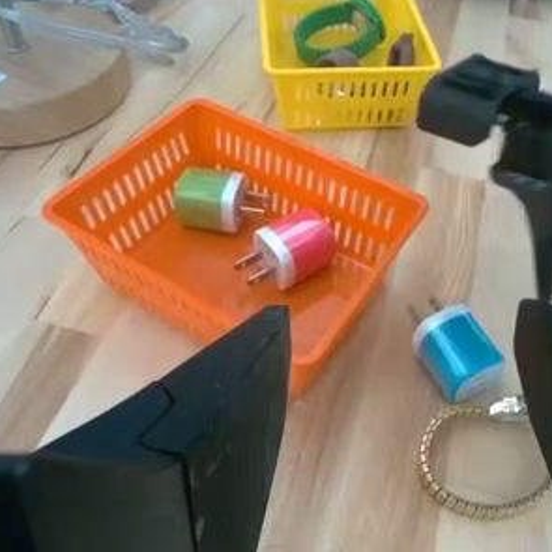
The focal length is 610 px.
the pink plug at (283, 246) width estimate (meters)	0.03
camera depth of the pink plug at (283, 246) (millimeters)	308
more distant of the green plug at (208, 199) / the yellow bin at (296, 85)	yellow bin
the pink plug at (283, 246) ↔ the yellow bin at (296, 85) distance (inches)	5
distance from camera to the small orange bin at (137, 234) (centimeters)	34
